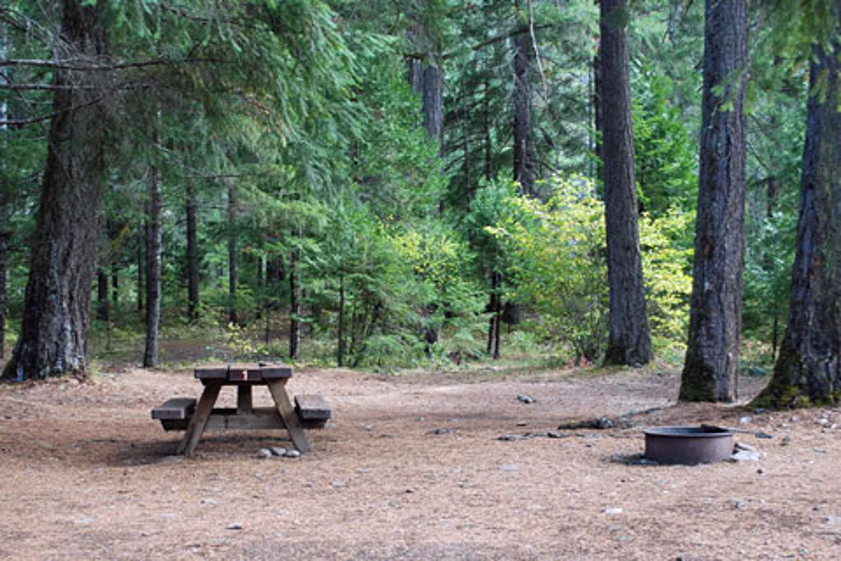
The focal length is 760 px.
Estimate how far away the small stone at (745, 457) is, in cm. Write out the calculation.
Endpoints: (730, 456), (760, 456)
Actual span ≈ 20.0 cm
Span in the image = 760 - 730 = 30 px
Distance = focal length · actual span / span in the image = 760 · 20.0 / 30 = 506.7 cm
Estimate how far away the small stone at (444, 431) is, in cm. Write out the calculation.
Endpoints: (427, 433), (457, 429)
Actual span ≈ 29.9 cm
Span in the image = √((457 - 427)² + (433 - 429)²) = 30 px
Distance = focal length · actual span / span in the image = 760 · 29.9 / 30 = 757.5 cm
